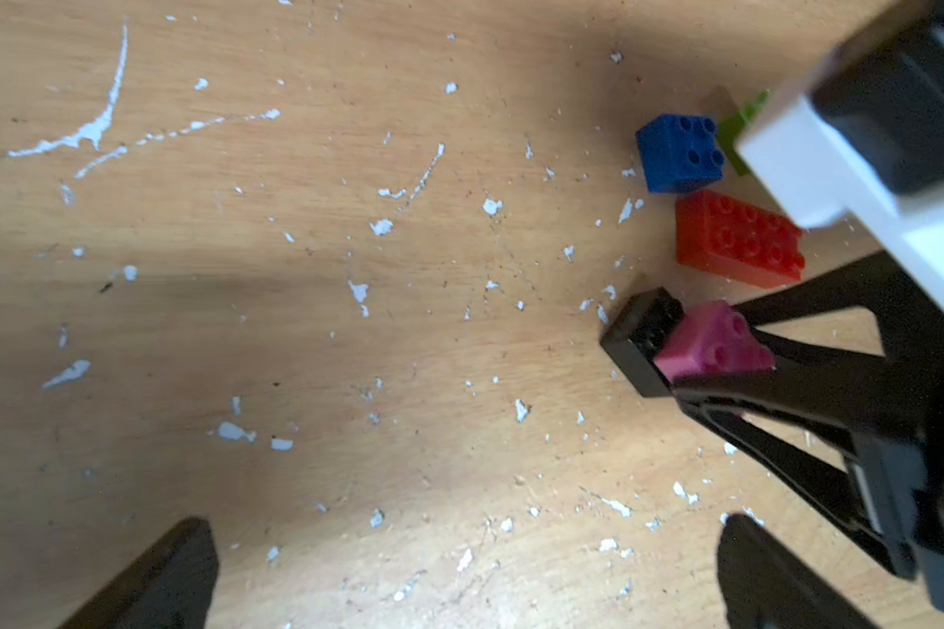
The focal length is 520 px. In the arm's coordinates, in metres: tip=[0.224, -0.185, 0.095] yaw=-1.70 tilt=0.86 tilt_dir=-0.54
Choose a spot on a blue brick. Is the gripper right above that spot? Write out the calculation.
Blue brick: pixel (675, 141)
Spot straight below the gripper: (341, 485)
Gap right in the picture ≈ 0.148 m
Gap up in the picture ≈ 0.139 m
Picture right, in the arm's axes = (cos(yaw), sin(yaw)) = (cos(-1.70), sin(-1.70)) = (-0.129, -0.992)
Picture up, in the arm's axes = (-sin(yaw), cos(yaw)) = (0.992, -0.129)
Move = gap right × picture right + gap up × picture up = 0.148 × (-0.129, -0.992) + 0.139 × (0.992, -0.129) = (0.119, -0.165) m
Target = tip + move = (0.224, -0.185) + (0.119, -0.165) = (0.343, -0.350) m
Distance to move = √(0.119² + (-0.165)²) = 0.203 m
Lined up (within 0.02 m)? 0.203 ≥ 0.02, so no
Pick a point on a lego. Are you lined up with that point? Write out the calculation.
Lego: pixel (736, 240)
Spot straight below the gripper: (341, 485)
Gap right in the picture ≈ 0.177 m
Gap up in the picture ≈ 0.096 m
Picture right, in the arm's axes = (cos(yaw), sin(yaw)) = (cos(-1.70), sin(-1.70)) = (-0.129, -0.992)
Picture up, in the arm's axes = (-sin(yaw), cos(yaw)) = (0.992, -0.129)
Move = gap right × picture right + gap up × picture up = 0.177 × (-0.129, -0.992) + 0.096 × (0.992, -0.129) = (0.072, -0.188) m
Target = tip + move = (0.224, -0.185) + (0.072, -0.188) = (0.296, -0.373) m
Distance to move = √(0.072² + (-0.188)²) = 0.201 m
Lined up (within 0.02 m)? 0.201 ≥ 0.02, so no
